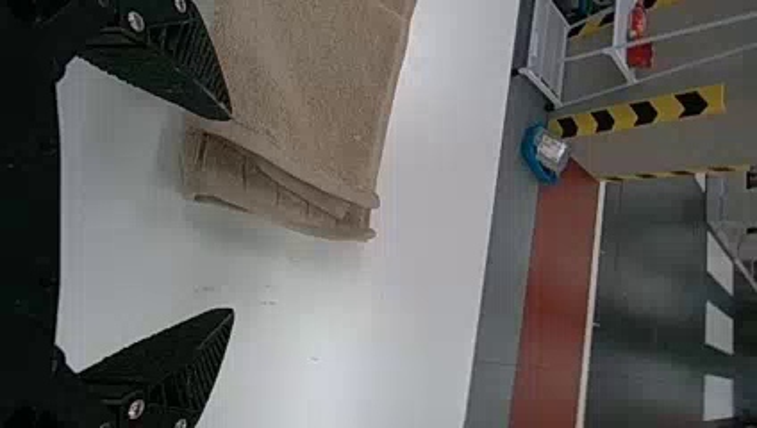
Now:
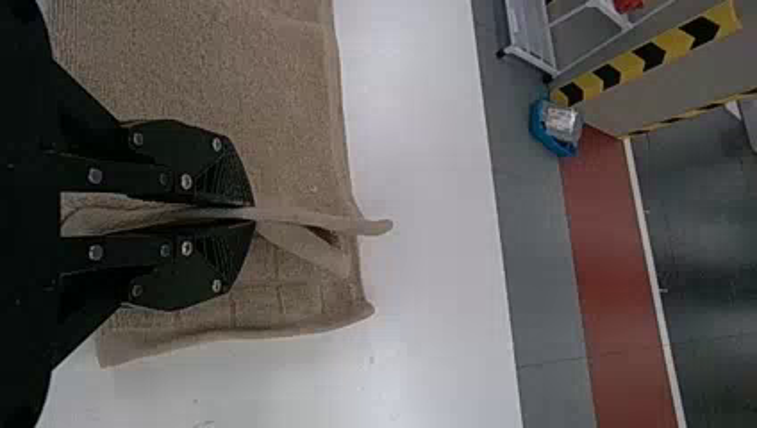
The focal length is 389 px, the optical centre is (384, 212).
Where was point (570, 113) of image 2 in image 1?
[561, 144]
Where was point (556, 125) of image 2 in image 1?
[545, 152]
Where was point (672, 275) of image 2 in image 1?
[607, 313]
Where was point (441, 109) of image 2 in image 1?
[472, 116]
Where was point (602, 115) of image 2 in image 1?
[588, 154]
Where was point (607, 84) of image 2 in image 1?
[601, 128]
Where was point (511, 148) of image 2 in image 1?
[500, 163]
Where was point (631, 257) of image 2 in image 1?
[577, 289]
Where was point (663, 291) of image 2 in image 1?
[596, 325]
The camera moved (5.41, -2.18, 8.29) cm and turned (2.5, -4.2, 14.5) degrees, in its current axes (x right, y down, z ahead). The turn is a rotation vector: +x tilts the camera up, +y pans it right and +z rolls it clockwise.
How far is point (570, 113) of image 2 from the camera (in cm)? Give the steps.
Same point in image 1: (561, 144)
Lens distortion: small
With the camera's turn undone = (561, 144) rotated by (-2.5, 4.2, -14.5) degrees = (573, 112)
Disparity in x = 573 − 570 = 3 px, too small to triangulate
Depth by eye ≈ 195.6 cm
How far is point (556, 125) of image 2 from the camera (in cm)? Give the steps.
Same point in image 1: (545, 152)
Lens distortion: small
With the camera's turn undone = (545, 152) rotated by (-2.5, 4.2, -14.5) degrees = (559, 125)
Disparity in x = 559 − 556 = 3 px, too small to triangulate
Depth by eye ≈ 193.3 cm
